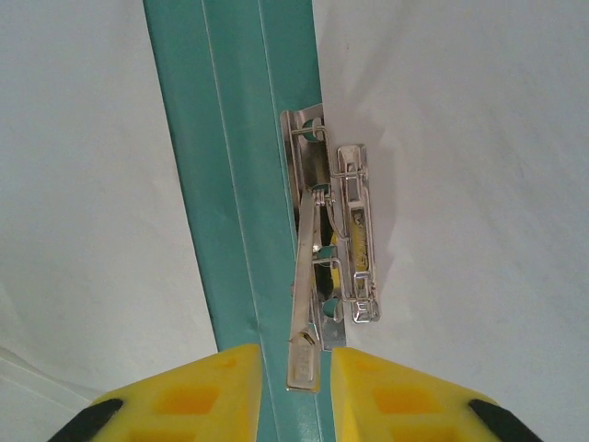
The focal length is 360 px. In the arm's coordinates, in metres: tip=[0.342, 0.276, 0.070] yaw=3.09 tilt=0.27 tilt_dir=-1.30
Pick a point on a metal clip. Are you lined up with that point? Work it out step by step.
Metal clip: at (328, 177)
Going straight down, the gripper lands at: (296, 363)
Error right in the image ≈ 0.007 m
Error up in the image ≈ 0.044 m
Image right, in the arm's axes = (cos(yaw), sin(yaw)) = (cos(3.09), sin(3.09)) = (-0.999, 0.052)
Image up, in the arm's axes = (-sin(yaw), cos(yaw)) = (-0.052, -0.999)
Move = error right · image right + error up · image up = 0.007 · (-0.999, 0.052) + 0.044 · (-0.052, -0.999) = (-0.009, -0.044) m
Target = tip + move = (0.342, 0.276) + (-0.009, -0.044) = (0.333, 0.232) m
Length of the move = √((-0.009)² + (-0.044)²) = 0.045 m
Lined up (within 0.02 m)? 0.045 ≥ 0.02, so no
